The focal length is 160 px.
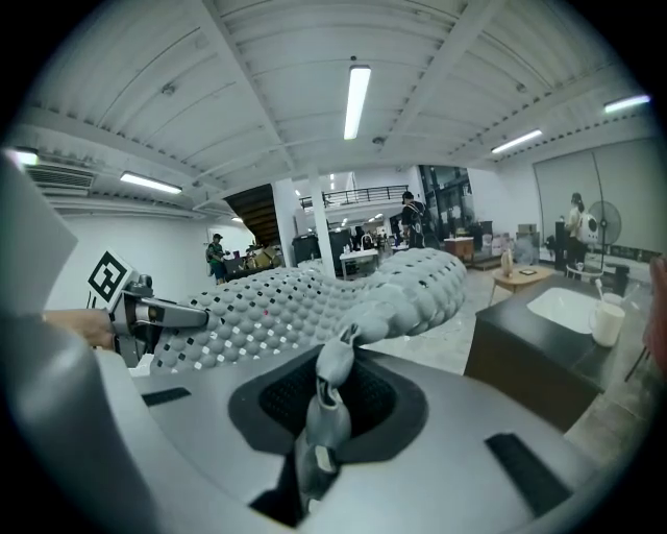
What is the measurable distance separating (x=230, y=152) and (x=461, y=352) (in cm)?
409.3

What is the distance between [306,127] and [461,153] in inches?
146.77

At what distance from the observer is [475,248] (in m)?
4.076

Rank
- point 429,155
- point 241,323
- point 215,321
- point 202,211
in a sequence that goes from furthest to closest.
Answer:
point 202,211 > point 429,155 > point 241,323 > point 215,321

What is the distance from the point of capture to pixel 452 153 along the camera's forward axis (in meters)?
2.831

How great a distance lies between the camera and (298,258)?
339.9 cm

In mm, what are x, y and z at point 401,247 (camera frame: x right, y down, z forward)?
(1352, -458, 3036)

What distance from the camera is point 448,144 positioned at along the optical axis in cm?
248.1

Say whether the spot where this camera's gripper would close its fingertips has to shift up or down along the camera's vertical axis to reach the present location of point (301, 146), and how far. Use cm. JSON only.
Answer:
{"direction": "up", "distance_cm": 232.8}

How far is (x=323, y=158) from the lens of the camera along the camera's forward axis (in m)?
2.939

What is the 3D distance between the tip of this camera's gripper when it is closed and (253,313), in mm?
207

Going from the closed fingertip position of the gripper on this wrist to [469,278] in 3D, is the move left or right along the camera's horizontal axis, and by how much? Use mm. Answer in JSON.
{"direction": "right", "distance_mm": 2795}

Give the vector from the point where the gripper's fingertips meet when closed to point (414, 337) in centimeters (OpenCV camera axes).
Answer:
(83.3, 65.0, 136.6)

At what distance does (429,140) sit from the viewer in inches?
95.25

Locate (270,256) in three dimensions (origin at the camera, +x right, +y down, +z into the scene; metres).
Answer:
(-1.390, -0.304, 3.217)

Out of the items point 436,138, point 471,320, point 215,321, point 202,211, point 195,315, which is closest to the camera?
point 195,315

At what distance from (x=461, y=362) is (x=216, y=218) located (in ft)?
22.175

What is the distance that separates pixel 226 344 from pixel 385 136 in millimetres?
3565

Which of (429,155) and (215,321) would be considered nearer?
(215,321)

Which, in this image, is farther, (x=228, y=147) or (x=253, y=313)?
(x=228, y=147)

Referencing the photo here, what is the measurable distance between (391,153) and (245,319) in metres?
4.061

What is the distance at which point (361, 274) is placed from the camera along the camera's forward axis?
3.372 metres

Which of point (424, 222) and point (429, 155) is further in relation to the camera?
point (429, 155)

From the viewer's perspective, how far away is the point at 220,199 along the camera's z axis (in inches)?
129.93

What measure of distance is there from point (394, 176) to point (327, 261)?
519.9 cm

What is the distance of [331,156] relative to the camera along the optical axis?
9.662ft

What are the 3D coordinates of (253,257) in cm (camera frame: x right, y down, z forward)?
(-188.0, -30.3, 338.0)
